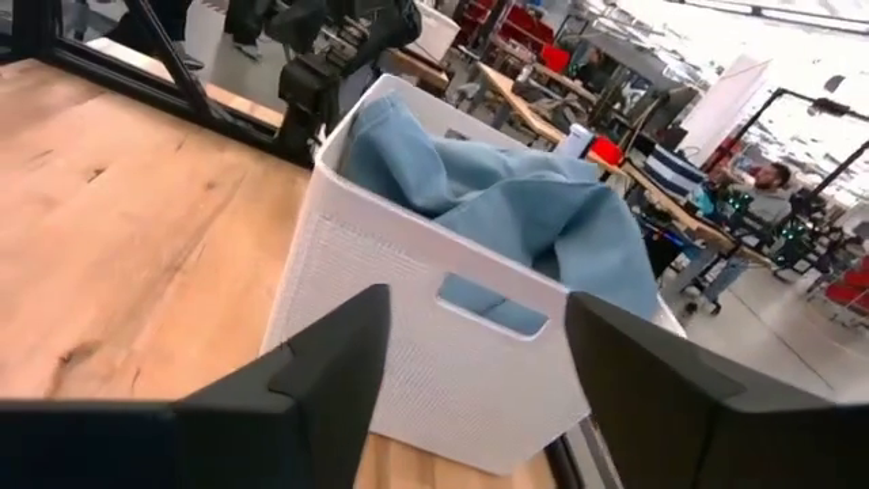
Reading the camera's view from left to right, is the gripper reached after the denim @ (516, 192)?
No.

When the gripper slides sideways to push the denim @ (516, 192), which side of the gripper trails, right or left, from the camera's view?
Left.

